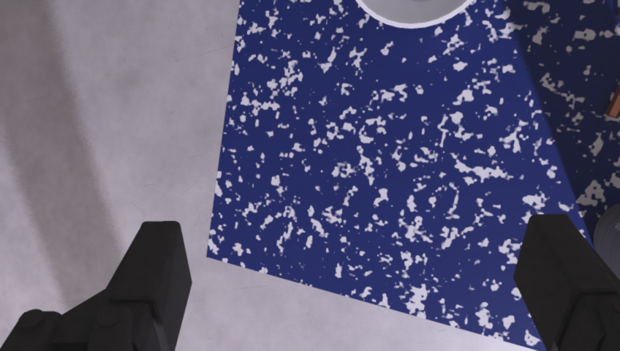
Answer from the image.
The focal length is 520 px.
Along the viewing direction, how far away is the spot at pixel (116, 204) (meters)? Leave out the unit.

0.474

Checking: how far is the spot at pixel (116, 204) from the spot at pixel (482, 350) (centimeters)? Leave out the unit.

33.4

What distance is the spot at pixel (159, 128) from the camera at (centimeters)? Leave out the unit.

45.1

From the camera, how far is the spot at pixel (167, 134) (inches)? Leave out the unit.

17.7

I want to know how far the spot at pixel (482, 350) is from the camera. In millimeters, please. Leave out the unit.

367

